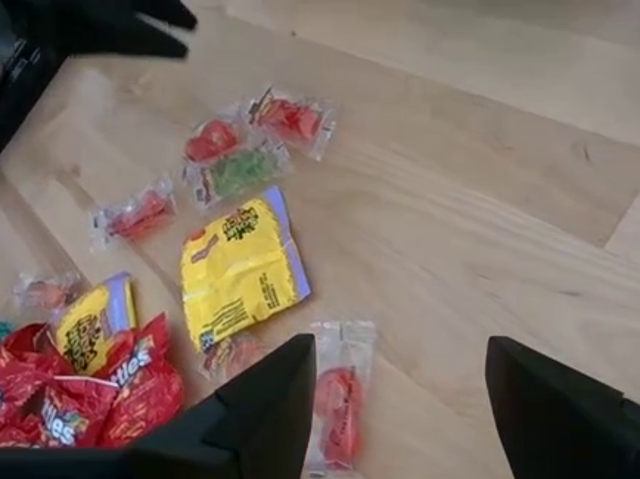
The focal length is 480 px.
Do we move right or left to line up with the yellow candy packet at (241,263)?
left
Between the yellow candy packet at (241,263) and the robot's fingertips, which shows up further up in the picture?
the yellow candy packet at (241,263)
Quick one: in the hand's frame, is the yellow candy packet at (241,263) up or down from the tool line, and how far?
down 4 cm
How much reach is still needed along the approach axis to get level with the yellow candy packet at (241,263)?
16 cm
